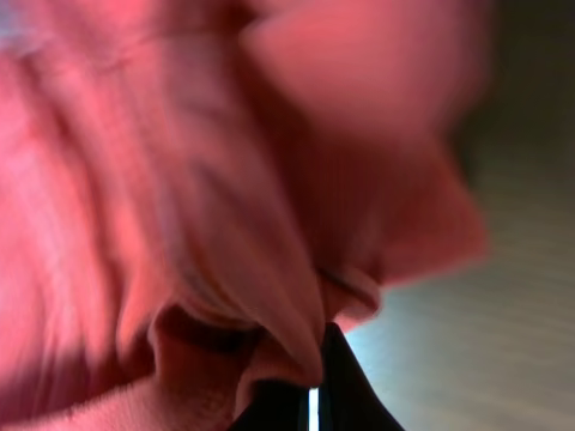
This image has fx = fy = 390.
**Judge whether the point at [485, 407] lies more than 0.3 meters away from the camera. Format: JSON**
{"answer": false}

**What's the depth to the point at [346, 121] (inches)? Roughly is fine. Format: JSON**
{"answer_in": 5}

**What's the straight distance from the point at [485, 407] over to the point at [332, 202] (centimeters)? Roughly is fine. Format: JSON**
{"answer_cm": 9}

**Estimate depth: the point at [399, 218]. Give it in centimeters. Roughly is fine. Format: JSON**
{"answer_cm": 13}

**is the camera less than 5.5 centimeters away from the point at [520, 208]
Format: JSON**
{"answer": false}

